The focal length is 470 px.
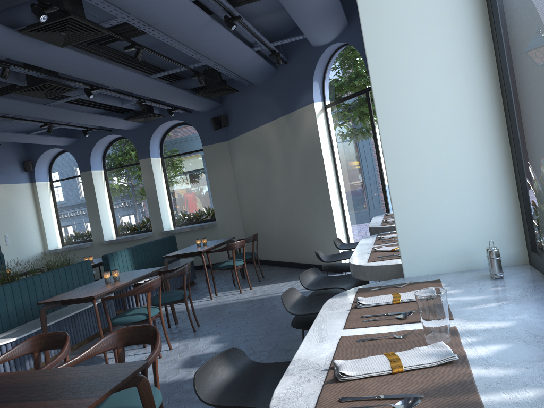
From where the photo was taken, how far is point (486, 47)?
1827 millimetres

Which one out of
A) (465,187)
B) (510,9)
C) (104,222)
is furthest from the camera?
(104,222)

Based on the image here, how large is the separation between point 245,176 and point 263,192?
0.73 m

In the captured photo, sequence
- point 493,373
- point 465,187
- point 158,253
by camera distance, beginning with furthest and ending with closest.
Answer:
point 158,253 > point 465,187 > point 493,373

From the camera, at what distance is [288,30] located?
7.41m

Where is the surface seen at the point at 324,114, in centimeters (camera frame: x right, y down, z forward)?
(82, -140, 735)

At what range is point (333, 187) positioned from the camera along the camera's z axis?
7344mm

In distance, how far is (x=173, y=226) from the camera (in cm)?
1117

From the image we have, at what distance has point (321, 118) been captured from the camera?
288 inches

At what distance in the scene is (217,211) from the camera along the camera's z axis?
10328 millimetres

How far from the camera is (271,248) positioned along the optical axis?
9.25 meters

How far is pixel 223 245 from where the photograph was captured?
408 inches

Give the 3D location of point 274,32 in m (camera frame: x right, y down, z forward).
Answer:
(0.05, -2.70, 7.40)

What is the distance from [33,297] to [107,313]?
1528 mm

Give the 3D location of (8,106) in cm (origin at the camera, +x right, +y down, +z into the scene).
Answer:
(-396, -147, 708)

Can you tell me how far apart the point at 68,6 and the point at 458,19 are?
3996mm

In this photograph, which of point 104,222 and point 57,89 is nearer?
point 57,89

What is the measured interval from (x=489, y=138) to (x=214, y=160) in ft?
28.5

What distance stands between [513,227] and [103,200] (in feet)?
35.3

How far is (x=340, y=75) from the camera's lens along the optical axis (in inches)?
273

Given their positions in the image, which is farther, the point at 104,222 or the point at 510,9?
the point at 104,222

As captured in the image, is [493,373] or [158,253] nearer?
[493,373]

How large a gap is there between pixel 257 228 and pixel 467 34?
7.91 m
